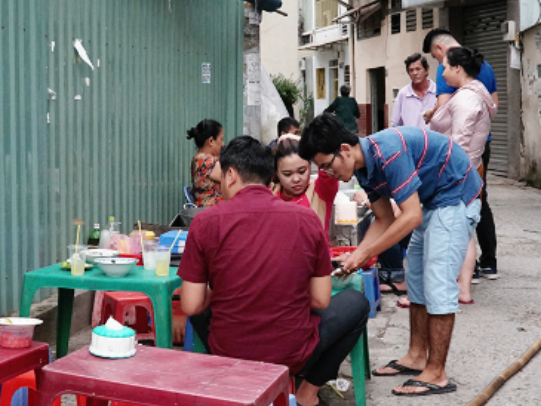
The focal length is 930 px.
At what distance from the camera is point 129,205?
7.39 m

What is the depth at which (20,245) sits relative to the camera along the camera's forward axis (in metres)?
5.48

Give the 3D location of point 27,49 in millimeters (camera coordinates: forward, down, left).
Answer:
(5490, -917, 1454)

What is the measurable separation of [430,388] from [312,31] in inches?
1319

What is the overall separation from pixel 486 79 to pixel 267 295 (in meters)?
4.78

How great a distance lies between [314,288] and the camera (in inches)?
156

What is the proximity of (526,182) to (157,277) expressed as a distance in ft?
45.3

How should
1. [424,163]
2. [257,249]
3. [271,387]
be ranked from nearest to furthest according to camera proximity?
[271,387], [257,249], [424,163]

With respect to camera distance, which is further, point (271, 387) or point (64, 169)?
point (64, 169)

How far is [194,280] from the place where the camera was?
3.82 m

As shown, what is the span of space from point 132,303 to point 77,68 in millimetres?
1679

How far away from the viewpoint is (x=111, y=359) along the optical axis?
3.05 metres

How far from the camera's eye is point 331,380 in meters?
4.72

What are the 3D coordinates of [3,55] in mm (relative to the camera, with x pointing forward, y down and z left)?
(5210, -838, 1516)

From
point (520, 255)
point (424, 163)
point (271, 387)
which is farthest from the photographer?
point (520, 255)

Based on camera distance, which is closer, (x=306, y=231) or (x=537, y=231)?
(x=306, y=231)

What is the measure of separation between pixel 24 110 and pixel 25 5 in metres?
0.63

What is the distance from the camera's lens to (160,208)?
8.23m

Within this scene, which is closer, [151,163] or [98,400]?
[98,400]

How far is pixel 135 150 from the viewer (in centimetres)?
753

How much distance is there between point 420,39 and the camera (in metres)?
23.1

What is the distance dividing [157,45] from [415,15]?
16.4 meters

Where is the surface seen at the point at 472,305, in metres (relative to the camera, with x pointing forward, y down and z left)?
(7.20, 0.78, -1.53)
